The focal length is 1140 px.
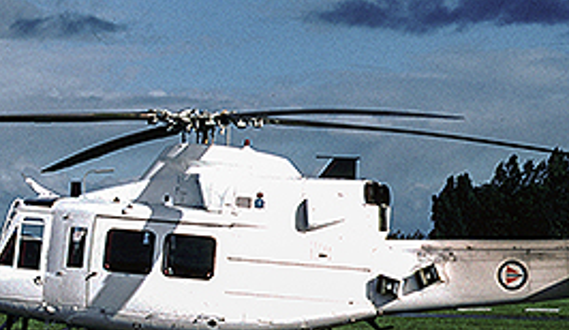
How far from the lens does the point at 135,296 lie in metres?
19.3

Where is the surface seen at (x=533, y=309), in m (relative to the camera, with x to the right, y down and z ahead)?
(8.86, 5.13, 40.29)

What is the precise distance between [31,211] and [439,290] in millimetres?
7355

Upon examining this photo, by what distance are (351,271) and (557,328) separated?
36.4 ft

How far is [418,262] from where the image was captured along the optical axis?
1928 centimetres

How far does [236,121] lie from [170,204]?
6.12ft

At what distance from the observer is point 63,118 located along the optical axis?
60.3 feet

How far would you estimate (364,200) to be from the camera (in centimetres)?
1938

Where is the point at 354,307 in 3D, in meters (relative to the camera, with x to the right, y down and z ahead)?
(1.17, 2.40, 19.17)

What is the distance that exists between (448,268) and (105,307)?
19.2 feet

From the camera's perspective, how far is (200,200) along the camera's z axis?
63.7 feet

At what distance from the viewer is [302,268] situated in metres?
19.1

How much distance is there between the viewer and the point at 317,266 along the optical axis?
19166 mm

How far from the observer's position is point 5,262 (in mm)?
20395

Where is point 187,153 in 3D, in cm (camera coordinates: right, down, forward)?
(-167, -20, 1965)

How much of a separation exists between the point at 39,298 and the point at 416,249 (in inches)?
259

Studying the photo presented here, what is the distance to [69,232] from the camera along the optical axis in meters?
19.9

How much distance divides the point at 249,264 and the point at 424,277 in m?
2.96
